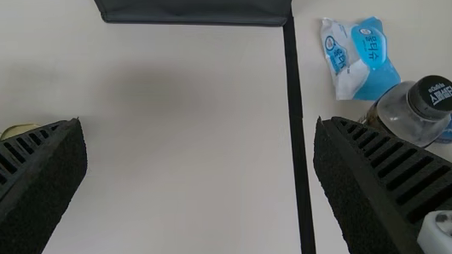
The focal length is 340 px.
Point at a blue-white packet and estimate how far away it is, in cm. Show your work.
Position in the image: (359, 60)
Edges: (328, 65), (387, 48)
Apparent span = sqrt((387 - 328)**2 + (65 - 48)**2) = 61 px
Actual span ~ 8.1 cm
Depth = focal length * actual span / apparent span = 340 * 8.1 / 61 = 45.1 cm
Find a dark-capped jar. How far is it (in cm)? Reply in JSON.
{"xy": [415, 111], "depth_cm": 31.6}
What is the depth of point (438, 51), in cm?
52.4
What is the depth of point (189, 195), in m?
0.426
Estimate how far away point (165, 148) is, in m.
0.452
